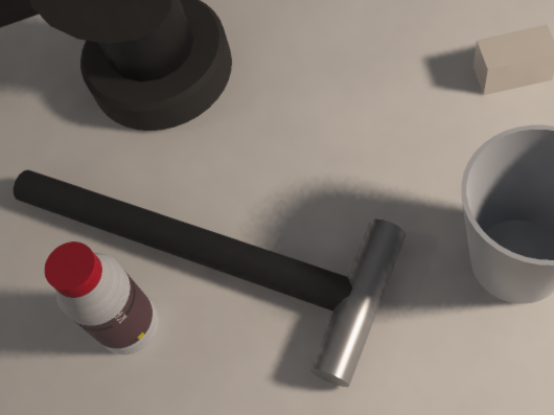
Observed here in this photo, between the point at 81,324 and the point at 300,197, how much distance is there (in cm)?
18.3

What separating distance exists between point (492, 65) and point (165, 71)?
243 mm

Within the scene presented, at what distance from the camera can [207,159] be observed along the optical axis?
0.58 metres

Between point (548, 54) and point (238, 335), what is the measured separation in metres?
0.30

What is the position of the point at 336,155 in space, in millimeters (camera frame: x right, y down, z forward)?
(44, -39, 564)

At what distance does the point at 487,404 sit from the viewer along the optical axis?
46.7cm

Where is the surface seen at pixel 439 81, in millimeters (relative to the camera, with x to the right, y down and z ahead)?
(126, -98, 581)

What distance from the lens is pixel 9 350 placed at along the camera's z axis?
529mm

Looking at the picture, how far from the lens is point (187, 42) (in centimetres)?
57.5

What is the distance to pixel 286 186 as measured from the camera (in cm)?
55.8

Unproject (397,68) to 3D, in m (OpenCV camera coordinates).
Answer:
(0.095, -0.110, 0.592)

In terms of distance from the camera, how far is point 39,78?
0.64m

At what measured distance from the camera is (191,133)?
592mm

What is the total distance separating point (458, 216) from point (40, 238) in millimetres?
309

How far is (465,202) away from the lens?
1.392ft

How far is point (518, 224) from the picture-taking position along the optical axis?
1.685 ft
